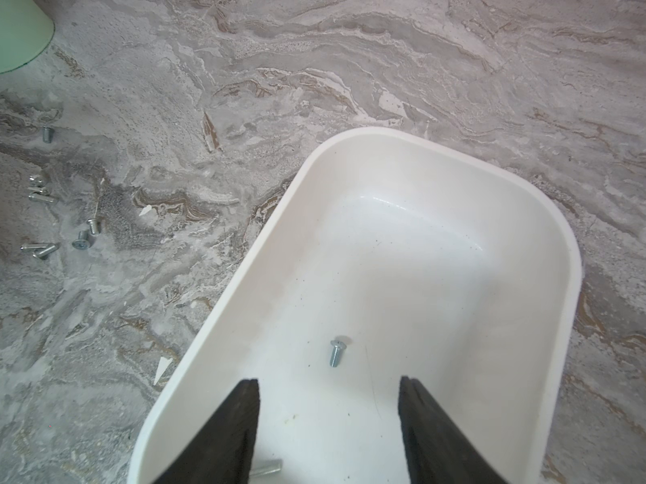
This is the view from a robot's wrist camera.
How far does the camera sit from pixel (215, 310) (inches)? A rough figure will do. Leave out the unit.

6

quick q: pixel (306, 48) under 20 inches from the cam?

yes

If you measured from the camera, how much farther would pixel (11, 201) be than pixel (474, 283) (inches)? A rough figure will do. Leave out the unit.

3

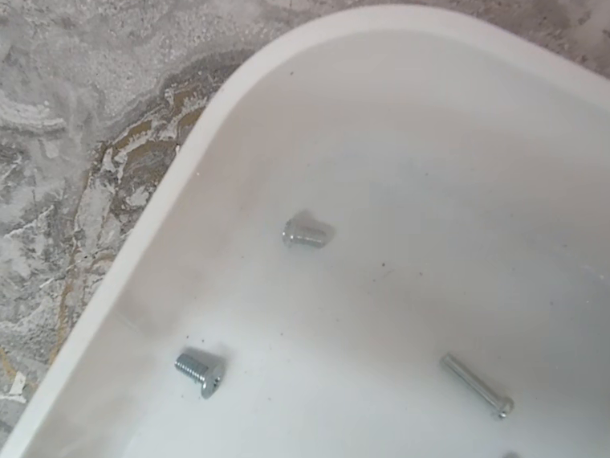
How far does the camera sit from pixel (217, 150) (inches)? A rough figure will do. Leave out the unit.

5

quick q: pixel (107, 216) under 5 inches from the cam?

no

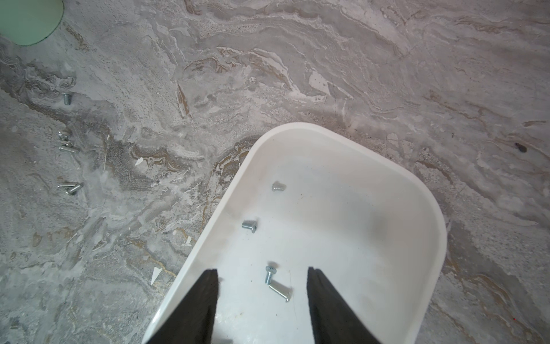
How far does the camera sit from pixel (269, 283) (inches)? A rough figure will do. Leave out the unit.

8

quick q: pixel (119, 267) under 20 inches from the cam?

yes

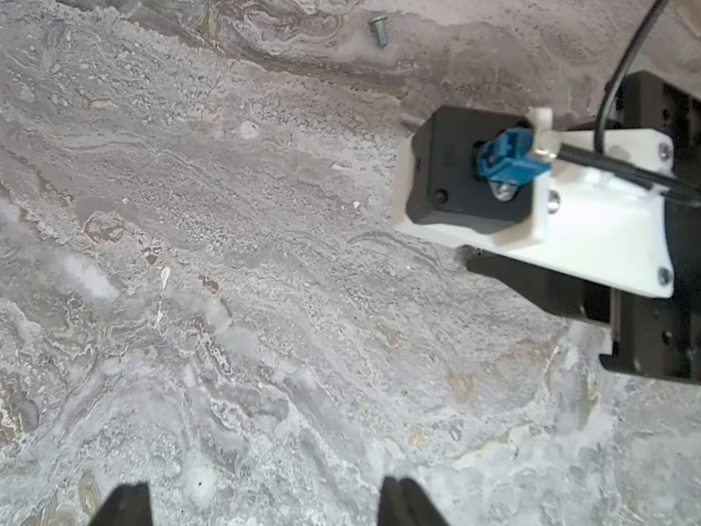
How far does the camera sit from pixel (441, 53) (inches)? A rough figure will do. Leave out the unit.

12

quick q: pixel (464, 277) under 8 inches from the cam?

no

